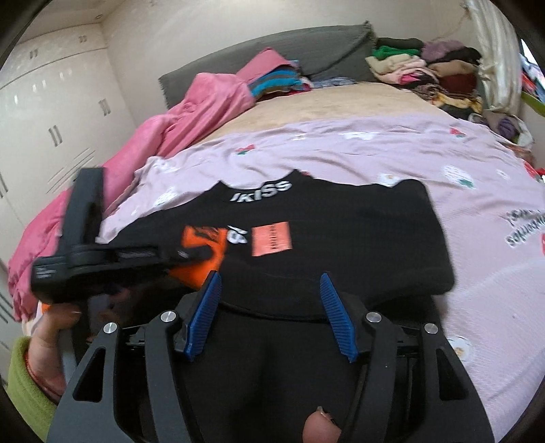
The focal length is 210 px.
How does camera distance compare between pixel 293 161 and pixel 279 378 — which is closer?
pixel 279 378

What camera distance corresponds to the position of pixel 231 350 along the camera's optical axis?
148 millimetres

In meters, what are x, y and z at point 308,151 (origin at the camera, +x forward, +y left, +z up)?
(0.411, -0.078, 0.150)

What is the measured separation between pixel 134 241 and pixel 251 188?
227mm

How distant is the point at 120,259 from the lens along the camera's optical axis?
113 millimetres

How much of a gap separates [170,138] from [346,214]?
2.835 ft

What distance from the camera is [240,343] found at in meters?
0.152

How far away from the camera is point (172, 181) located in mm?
459

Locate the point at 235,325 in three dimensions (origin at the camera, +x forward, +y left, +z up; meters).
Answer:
(0.166, 0.031, -0.090)

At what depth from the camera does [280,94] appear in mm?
1354

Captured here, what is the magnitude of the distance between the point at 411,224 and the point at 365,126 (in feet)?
1.238

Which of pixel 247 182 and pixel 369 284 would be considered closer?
pixel 369 284

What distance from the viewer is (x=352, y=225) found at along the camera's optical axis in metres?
0.218

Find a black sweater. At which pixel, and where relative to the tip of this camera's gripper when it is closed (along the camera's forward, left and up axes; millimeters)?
[341,245], offset (77, -71, 14)

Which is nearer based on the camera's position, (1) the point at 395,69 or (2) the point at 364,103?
(2) the point at 364,103

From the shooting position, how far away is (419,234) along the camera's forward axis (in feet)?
0.576

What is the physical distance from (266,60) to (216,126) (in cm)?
91.5

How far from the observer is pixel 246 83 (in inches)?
51.36
